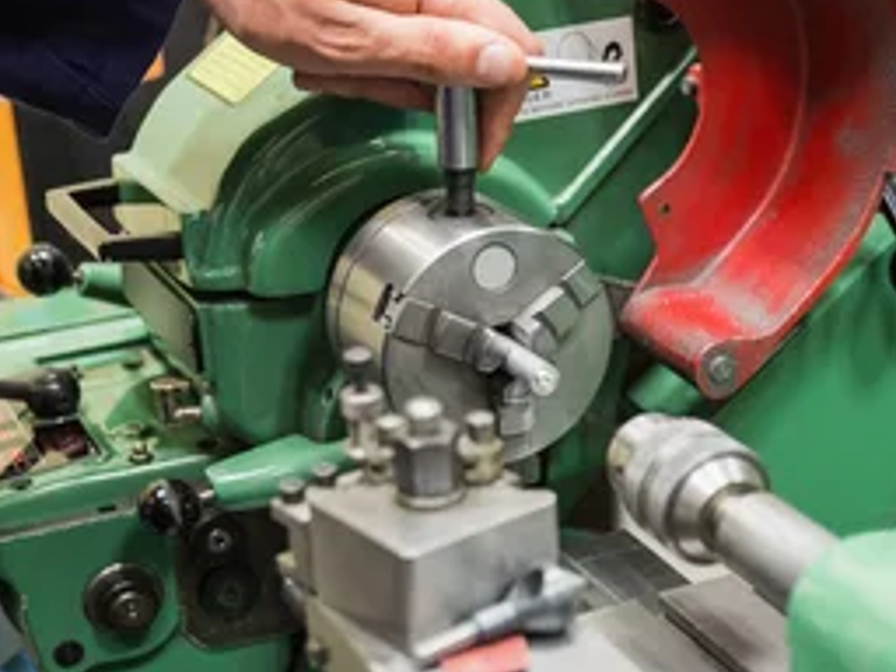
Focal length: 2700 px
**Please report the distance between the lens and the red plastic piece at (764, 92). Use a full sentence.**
The scene depth at the red plastic piece at (764, 92) is 1.47 m.

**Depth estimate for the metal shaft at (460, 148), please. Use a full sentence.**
The scene depth at the metal shaft at (460, 148) is 1.30 m.

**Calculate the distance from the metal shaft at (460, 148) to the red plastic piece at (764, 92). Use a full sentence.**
Taking depth into account, the metal shaft at (460, 148) and the red plastic piece at (764, 92) are 0.23 m apart.

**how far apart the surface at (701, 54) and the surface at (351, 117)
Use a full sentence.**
The actual distance between the surface at (701, 54) and the surface at (351, 117) is close to 0.19 m.

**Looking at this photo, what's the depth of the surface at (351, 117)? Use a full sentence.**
The estimated depth of the surface at (351, 117) from the camera is 1.37 m.

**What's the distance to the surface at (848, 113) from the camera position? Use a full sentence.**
The depth of the surface at (848, 113) is 1.45 m.

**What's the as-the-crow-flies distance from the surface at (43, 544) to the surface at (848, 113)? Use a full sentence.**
The distance from the surface at (43, 544) to the surface at (848, 113) is 0.48 m.

